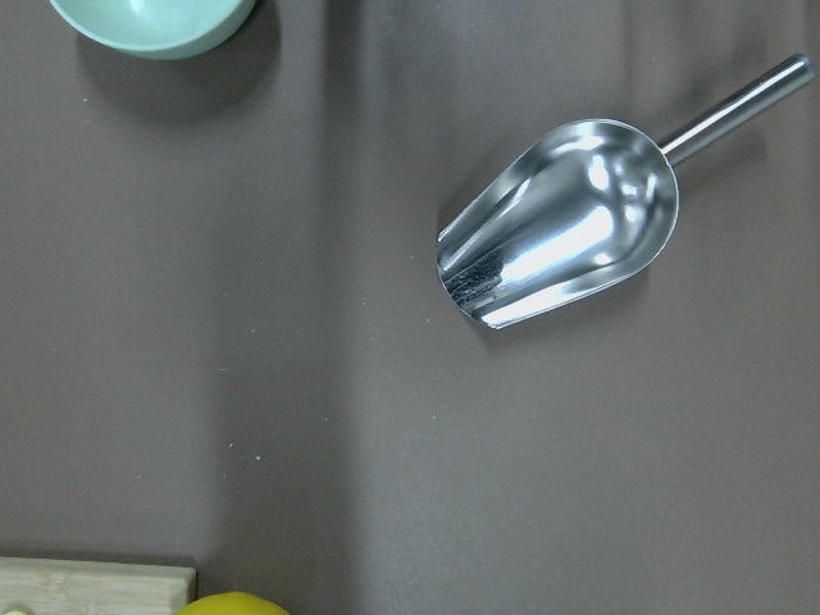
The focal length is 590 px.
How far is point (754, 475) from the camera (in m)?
0.380
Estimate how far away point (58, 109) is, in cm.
39.1
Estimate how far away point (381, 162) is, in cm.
38.7
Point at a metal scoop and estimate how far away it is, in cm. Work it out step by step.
Location: (582, 212)
Edge pixels: (580, 121), (672, 228)
Apparent size = √((672 − 580)² + (228 − 121)²) = 141 px
True size ≈ 8.3 cm
Distance = focal length × true size / apparent size = 590 × 8.3 / 141 = 34.7 cm
